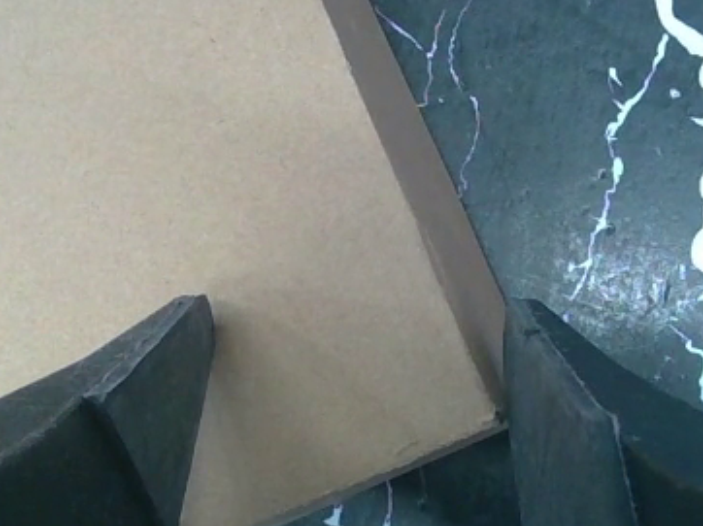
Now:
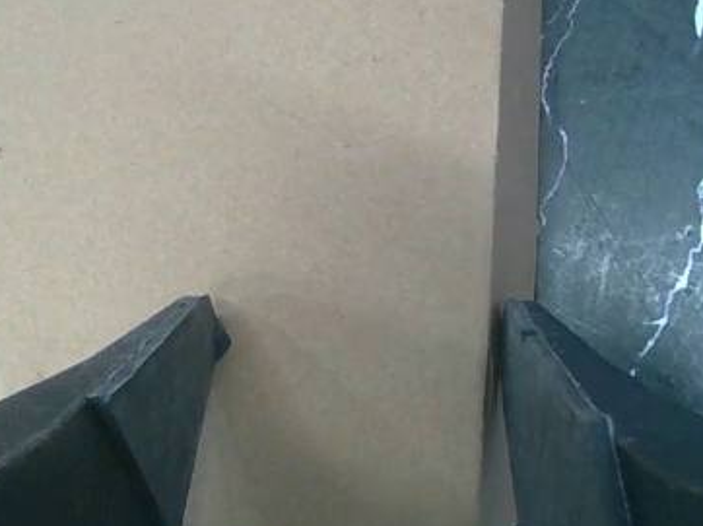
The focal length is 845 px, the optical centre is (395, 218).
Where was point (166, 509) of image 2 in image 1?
on the gripper
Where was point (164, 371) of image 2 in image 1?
on the gripper
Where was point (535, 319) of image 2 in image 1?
on the gripper
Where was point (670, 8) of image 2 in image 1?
out of view
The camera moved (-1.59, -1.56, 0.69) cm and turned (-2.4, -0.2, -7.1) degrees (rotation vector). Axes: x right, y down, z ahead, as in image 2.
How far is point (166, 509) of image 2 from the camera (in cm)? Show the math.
In image 1: it moves with the camera, so can't triangulate
Depth by eye ≈ 11.6 cm
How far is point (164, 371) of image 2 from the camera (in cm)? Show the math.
In image 1: it moves with the camera, so can't triangulate
Depth by eye ≈ 11.5 cm
